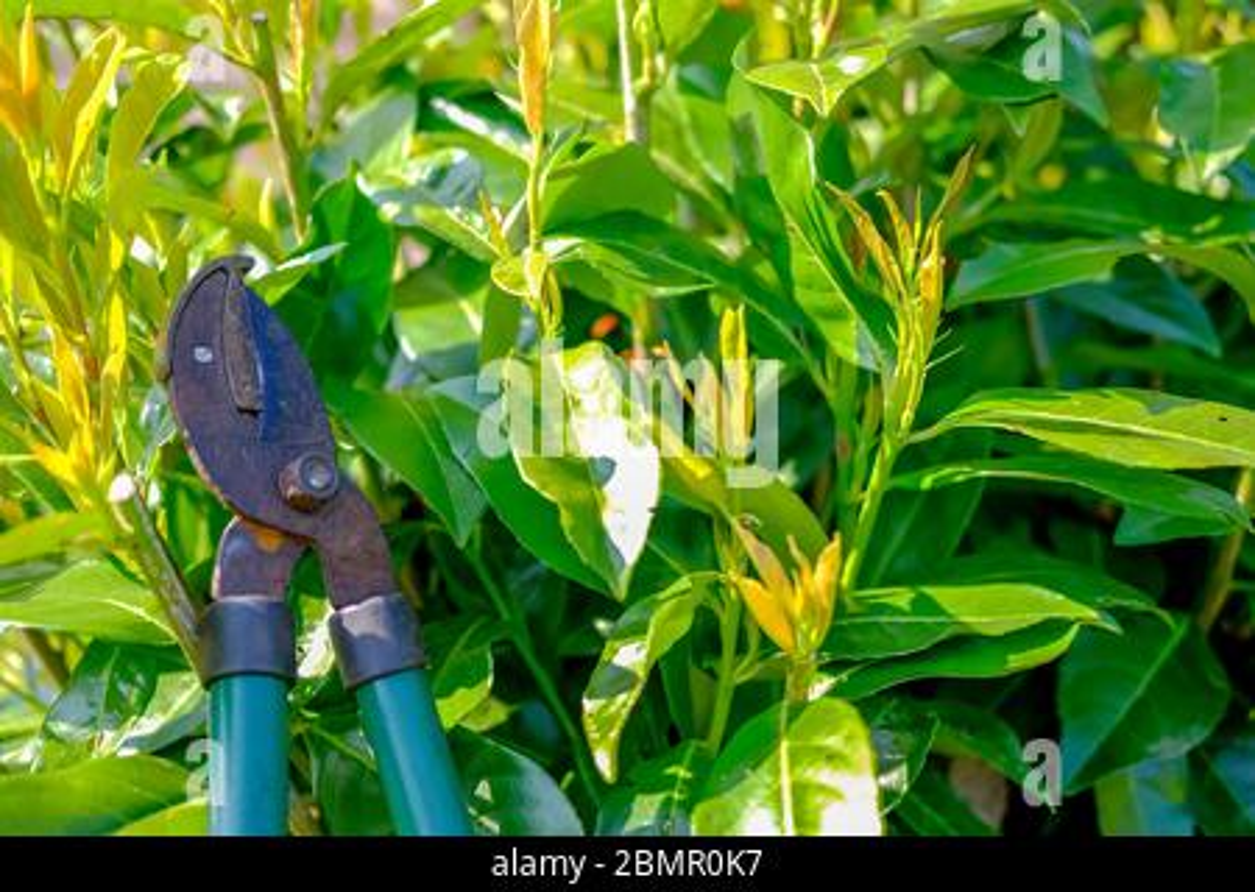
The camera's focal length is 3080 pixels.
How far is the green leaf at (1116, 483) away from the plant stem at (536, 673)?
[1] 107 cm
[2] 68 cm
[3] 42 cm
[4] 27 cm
4
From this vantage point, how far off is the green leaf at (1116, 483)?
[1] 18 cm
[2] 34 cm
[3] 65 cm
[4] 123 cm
4
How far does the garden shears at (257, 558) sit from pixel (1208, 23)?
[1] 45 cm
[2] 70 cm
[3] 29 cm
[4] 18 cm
2
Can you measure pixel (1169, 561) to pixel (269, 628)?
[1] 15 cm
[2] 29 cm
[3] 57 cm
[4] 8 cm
3
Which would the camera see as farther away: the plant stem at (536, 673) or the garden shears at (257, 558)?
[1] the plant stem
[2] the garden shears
1
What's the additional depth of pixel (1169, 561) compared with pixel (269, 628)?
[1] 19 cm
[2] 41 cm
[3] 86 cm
2
